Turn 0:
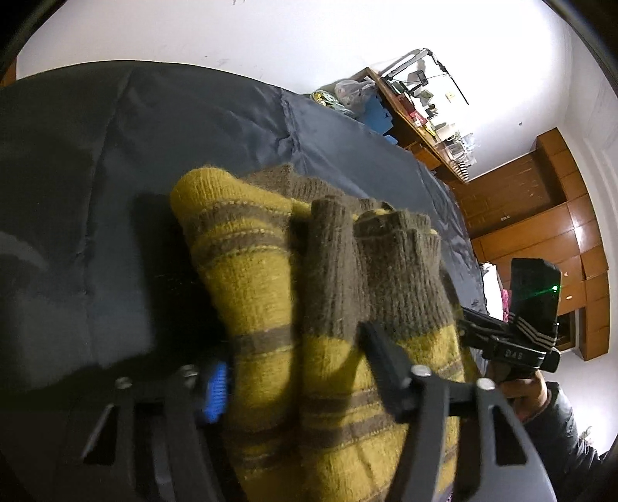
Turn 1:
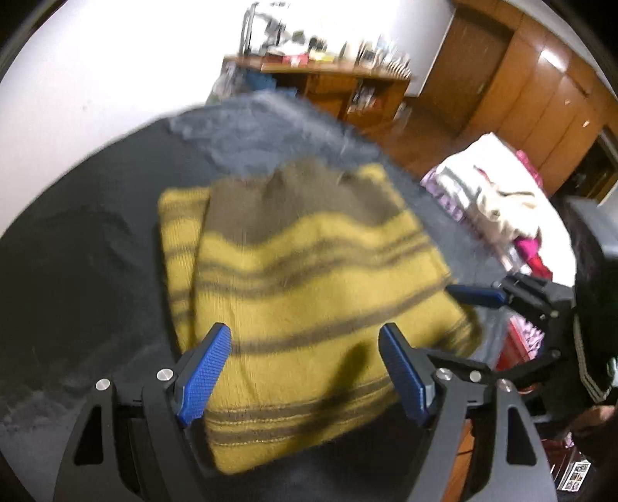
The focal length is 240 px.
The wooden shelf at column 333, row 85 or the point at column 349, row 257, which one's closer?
the point at column 349, row 257
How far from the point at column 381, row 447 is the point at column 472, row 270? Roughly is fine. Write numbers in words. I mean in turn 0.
twenty-four inches
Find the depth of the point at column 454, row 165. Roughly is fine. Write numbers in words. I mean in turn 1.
twenty-nine inches
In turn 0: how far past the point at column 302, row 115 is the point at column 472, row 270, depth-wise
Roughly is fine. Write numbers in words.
twelve inches
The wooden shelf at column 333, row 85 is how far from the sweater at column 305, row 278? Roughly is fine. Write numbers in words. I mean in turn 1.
sixty inches
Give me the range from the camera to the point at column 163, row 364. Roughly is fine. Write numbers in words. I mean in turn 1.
seven inches
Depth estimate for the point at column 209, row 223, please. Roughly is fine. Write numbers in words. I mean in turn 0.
four inches
